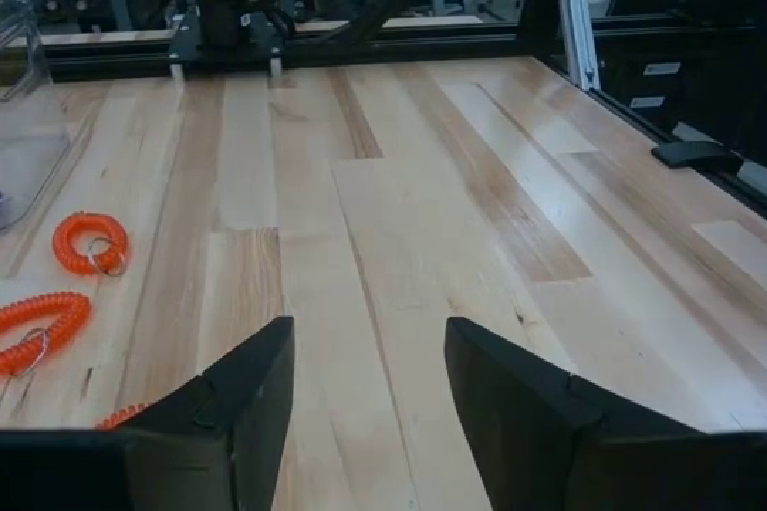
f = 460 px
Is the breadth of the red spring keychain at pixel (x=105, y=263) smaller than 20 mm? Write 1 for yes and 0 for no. 0
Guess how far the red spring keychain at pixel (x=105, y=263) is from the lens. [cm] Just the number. 26.8
